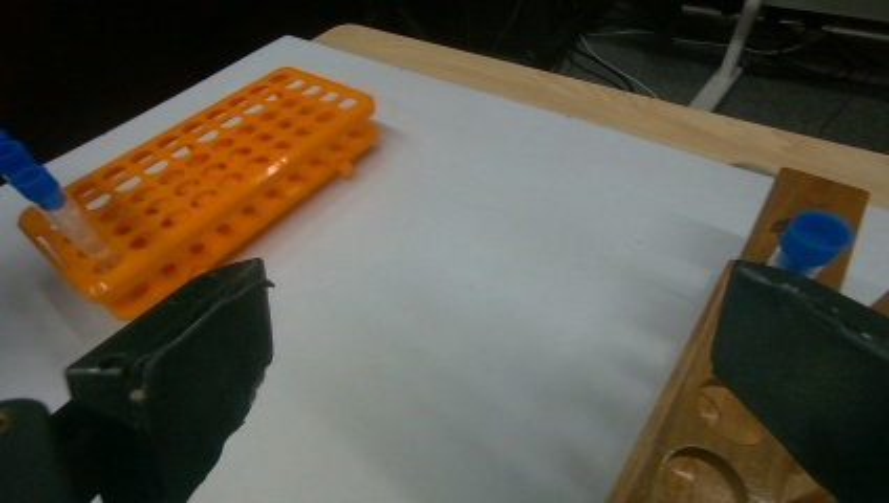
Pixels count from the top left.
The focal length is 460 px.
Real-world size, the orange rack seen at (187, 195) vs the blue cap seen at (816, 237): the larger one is the orange rack.
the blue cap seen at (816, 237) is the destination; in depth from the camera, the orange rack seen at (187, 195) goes closer
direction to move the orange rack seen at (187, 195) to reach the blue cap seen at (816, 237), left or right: right
